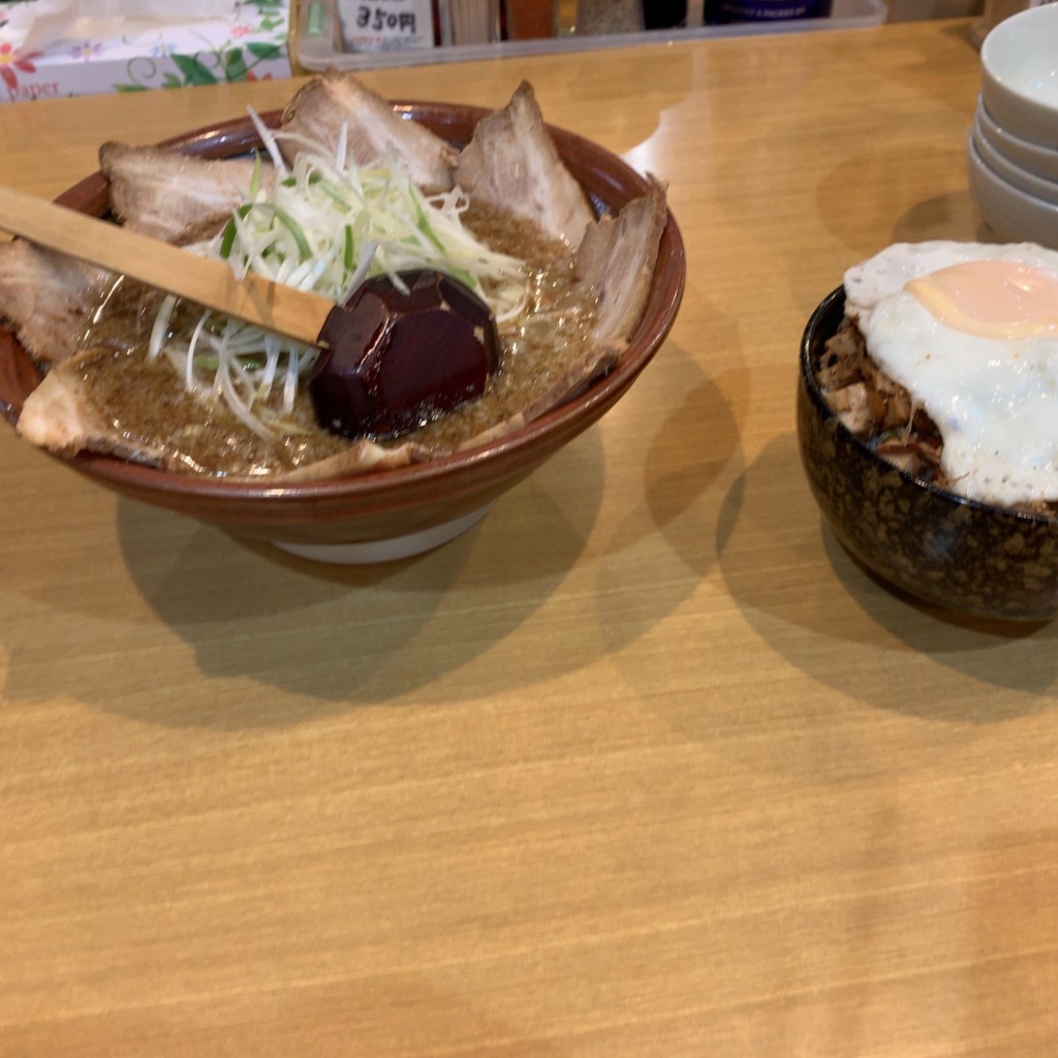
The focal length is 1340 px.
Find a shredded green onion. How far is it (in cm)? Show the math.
Position in the image: (324, 260)
Endpoints: (153, 355), (458, 190)
Apparent size = sqrt((458 - 153)^2 + (355 - 190)^2) = 347 px
Actual size: about 11.0 cm
Distance from the camera = focal length * actual size / apparent size = 1340 * 11.0 / 347 = 42.5 cm
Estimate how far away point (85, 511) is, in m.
0.444
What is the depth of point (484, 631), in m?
0.407
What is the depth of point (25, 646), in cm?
40.6
